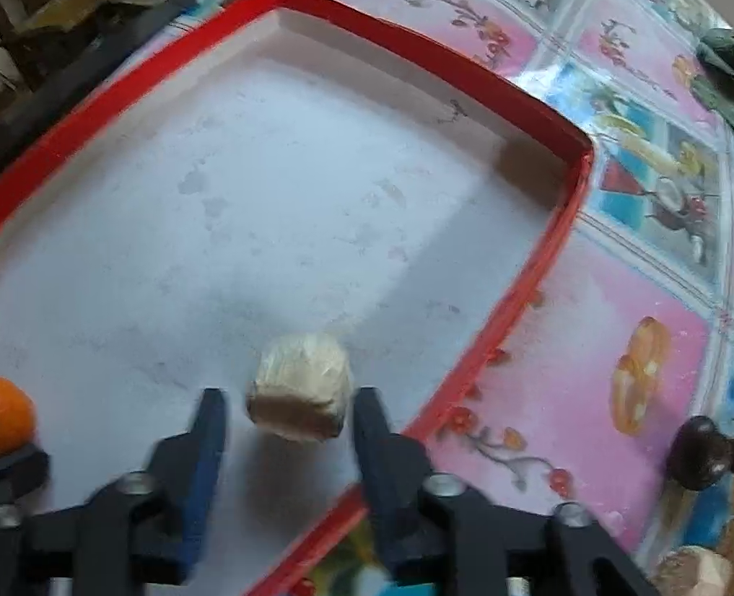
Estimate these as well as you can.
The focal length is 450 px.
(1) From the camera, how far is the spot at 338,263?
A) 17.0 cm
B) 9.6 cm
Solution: A) 17.0 cm
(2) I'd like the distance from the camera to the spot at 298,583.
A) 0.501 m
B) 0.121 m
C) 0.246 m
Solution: B) 0.121 m
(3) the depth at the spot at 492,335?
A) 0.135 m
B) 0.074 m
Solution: A) 0.135 m
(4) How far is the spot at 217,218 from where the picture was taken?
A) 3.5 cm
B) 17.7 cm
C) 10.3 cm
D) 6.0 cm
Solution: B) 17.7 cm
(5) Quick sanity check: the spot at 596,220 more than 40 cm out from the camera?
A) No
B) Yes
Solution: A) No
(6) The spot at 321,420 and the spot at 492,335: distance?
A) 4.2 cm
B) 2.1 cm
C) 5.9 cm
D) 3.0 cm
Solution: C) 5.9 cm
